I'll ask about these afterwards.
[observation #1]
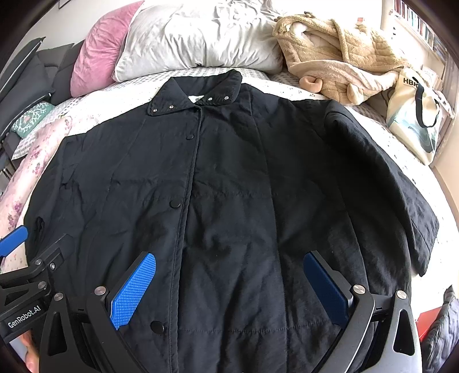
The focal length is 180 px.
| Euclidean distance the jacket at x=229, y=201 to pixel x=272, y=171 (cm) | 8.9 |
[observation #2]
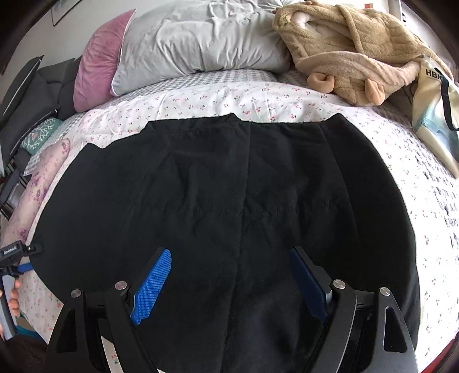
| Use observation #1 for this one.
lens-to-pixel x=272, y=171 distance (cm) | 27.7 |
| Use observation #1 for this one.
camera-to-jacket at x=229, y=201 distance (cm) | 24.6 |
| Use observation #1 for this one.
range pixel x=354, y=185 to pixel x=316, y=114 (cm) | 19.6 |
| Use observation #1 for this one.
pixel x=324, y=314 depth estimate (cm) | 14.6 |
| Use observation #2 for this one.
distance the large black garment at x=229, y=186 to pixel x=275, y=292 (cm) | 12.4 |
